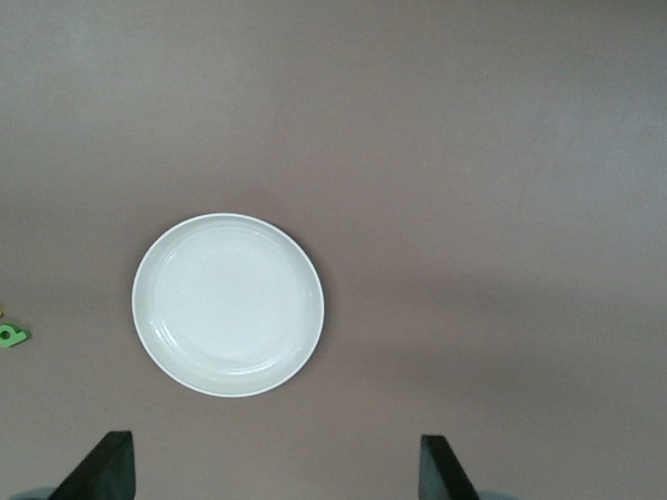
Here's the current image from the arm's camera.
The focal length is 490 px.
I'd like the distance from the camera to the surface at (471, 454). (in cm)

I'd estimate 56.1 centimeters.

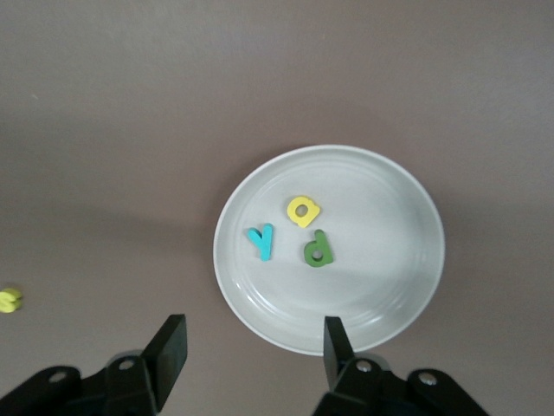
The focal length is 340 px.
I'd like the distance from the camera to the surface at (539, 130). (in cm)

I'd estimate 27.4 centimeters.

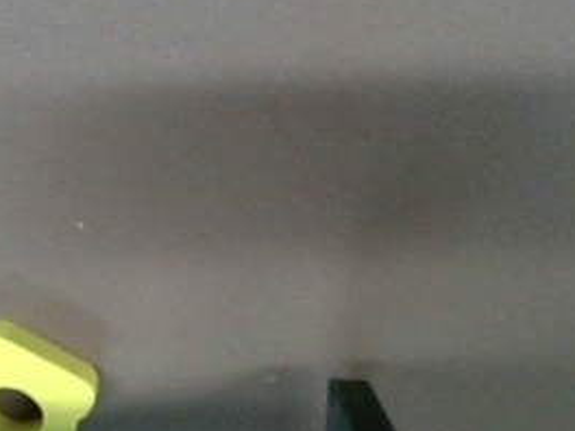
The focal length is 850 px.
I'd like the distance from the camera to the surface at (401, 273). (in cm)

I'd estimate 16.2 centimeters.

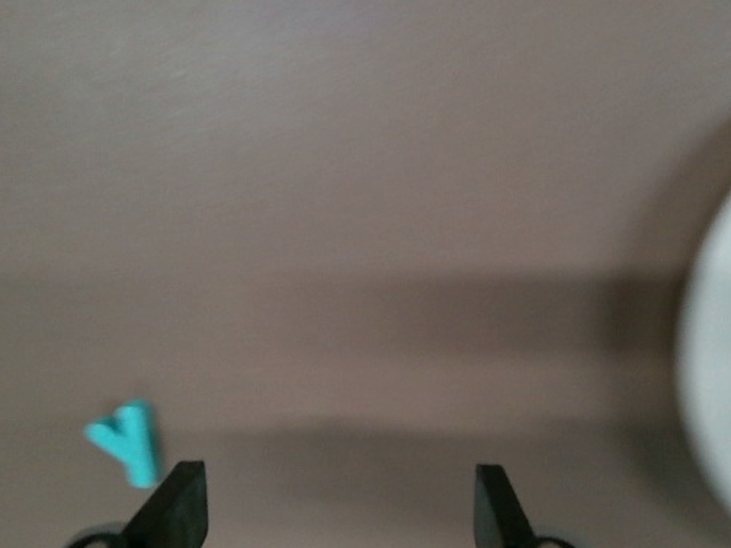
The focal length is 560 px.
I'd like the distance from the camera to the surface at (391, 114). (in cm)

I'd estimate 20.3 centimeters.

